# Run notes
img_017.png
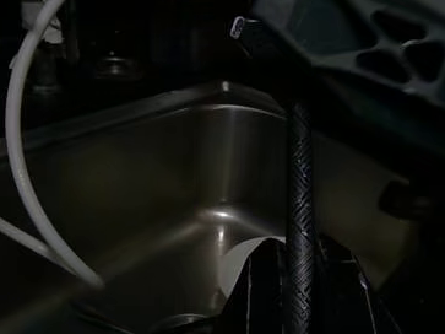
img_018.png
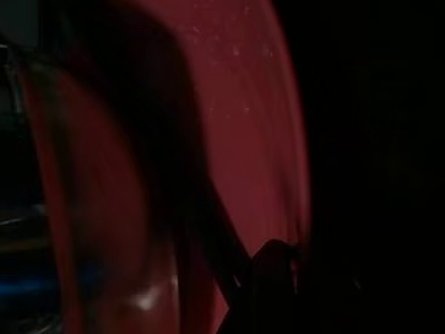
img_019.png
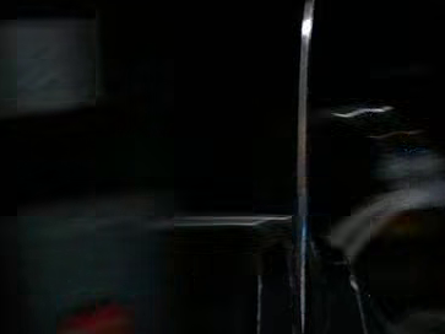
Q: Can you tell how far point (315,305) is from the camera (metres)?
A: about 0.081 m
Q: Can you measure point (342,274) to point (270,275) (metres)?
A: about 0.013 m
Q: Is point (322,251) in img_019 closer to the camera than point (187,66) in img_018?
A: yes
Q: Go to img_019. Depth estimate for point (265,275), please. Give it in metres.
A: about 0.085 m
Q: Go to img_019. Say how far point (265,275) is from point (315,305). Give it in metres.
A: about 0.010 m
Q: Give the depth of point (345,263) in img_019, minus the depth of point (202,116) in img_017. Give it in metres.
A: -0.550 m
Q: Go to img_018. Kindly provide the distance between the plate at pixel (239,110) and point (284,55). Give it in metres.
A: about 0.053 m
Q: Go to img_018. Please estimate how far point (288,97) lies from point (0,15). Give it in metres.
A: about 0.349 m
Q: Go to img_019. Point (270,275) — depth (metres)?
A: about 0.086 m
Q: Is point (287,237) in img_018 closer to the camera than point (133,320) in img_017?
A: yes
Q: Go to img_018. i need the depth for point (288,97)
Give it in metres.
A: about 0.092 m
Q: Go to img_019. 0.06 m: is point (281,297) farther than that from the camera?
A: yes
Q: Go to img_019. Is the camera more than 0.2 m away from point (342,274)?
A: no
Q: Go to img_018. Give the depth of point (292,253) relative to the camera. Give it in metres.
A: about 0.091 m
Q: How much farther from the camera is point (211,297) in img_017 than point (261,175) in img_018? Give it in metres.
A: 0.474 m
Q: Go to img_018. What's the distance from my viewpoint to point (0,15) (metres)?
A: about 0.379 m
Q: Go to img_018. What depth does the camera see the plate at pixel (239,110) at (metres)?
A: about 0.144 m
